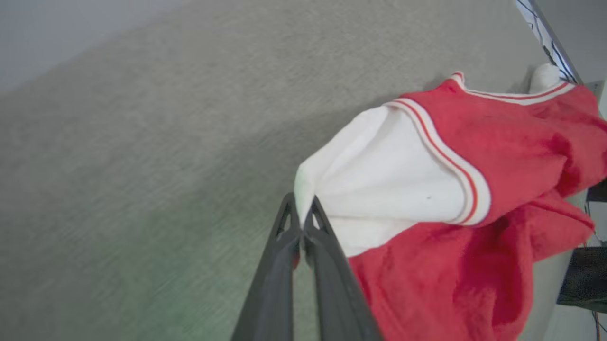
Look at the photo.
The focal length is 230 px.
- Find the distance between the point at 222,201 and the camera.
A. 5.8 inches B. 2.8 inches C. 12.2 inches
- A. 5.8 inches
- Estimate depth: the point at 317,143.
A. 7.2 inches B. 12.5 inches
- A. 7.2 inches
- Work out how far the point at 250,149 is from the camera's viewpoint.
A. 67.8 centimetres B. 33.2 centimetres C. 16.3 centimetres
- C. 16.3 centimetres
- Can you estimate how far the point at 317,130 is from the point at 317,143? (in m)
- 0.011 metres
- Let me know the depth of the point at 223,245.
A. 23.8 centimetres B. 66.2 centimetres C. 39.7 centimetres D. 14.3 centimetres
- D. 14.3 centimetres
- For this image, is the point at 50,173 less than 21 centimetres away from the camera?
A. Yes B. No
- A. Yes
